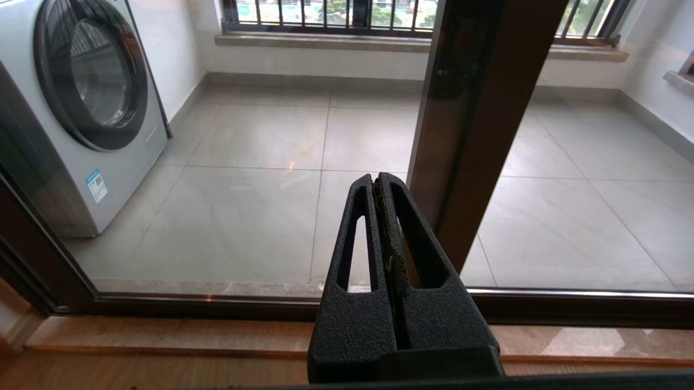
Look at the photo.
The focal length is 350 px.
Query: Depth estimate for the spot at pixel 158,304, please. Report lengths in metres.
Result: The z-distance from the camera to the spot at pixel 158,304 is 1.078m.
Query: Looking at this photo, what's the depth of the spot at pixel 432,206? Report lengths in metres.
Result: The range from the camera to the spot at pixel 432,206 is 0.702m.
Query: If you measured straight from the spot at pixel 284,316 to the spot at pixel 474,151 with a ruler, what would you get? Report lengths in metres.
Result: The segment joining the spot at pixel 284,316 and the spot at pixel 474,151 has a length of 0.792m.
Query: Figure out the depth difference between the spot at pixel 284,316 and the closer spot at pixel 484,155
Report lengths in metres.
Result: From the camera, the spot at pixel 284,316 is more distant than the spot at pixel 484,155 by 0.484m.
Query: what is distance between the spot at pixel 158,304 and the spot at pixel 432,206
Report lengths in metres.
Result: From the spot at pixel 158,304 to the spot at pixel 432,206 it is 0.905m.
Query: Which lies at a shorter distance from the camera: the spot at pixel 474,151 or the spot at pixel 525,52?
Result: Looking at the spot at pixel 474,151 and the spot at pixel 525,52, the camera sits closer to the spot at pixel 525,52.
